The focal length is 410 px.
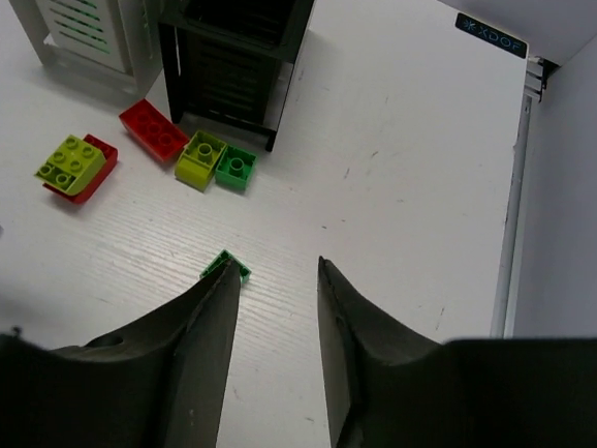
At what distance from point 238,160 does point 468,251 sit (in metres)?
0.258

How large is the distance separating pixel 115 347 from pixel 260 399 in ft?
0.966

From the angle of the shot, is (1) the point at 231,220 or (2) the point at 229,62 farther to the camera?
(1) the point at 231,220

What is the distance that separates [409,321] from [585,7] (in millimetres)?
471

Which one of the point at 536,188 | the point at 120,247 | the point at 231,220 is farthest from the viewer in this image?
the point at 536,188

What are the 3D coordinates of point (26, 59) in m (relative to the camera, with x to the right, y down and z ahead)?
(-0.279, -0.168, 0.407)

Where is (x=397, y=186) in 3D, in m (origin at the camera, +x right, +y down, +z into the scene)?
(0.107, -0.040, 0.441)

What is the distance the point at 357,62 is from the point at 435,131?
0.127m

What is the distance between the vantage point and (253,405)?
334mm

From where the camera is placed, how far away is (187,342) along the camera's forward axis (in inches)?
3.14

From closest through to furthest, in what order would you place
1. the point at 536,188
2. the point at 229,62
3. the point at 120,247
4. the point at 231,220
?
the point at 229,62 → the point at 120,247 → the point at 231,220 → the point at 536,188

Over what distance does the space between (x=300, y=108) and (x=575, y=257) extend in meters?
0.330

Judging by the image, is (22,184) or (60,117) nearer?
(22,184)

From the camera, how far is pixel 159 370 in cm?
6.4

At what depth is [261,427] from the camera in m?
0.329

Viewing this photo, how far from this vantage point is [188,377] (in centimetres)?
8.1

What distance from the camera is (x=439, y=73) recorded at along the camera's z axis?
0.517m

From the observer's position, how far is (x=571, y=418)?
31mm

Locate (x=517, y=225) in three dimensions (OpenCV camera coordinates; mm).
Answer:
(256, 1, 471)

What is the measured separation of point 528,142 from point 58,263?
0.561 m

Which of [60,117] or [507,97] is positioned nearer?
[60,117]

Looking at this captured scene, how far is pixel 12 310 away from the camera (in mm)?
323

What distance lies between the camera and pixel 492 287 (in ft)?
1.377
